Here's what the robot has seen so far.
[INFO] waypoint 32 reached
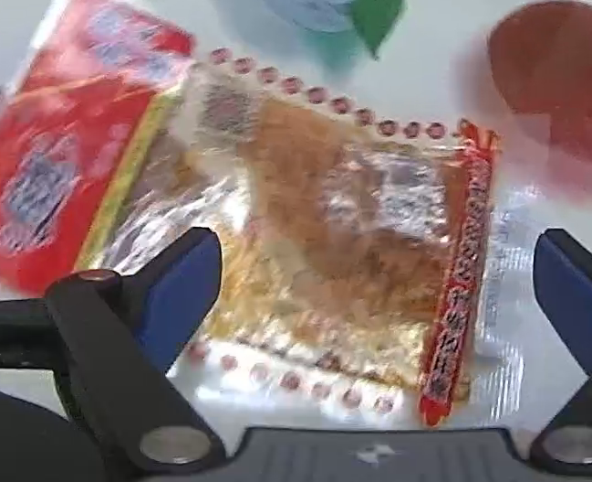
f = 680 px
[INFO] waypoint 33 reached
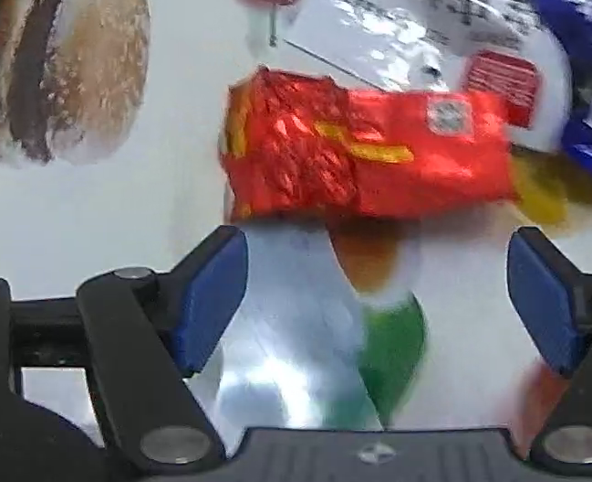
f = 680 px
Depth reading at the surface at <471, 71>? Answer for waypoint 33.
256 mm.
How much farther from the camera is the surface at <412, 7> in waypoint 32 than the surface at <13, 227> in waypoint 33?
45 mm.
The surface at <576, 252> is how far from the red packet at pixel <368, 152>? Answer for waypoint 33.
91 mm.
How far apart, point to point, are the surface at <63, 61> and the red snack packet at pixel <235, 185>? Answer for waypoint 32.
76 mm.
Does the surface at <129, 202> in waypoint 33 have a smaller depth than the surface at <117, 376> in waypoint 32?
No.
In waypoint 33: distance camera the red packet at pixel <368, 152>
233 mm.
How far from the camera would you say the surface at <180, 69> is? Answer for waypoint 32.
229 mm.
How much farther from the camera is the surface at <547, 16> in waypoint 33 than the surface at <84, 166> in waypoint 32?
35 mm.
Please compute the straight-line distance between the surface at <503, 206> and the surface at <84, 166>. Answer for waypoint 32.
137 mm.
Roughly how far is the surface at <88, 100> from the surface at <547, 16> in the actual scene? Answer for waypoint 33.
177 mm.
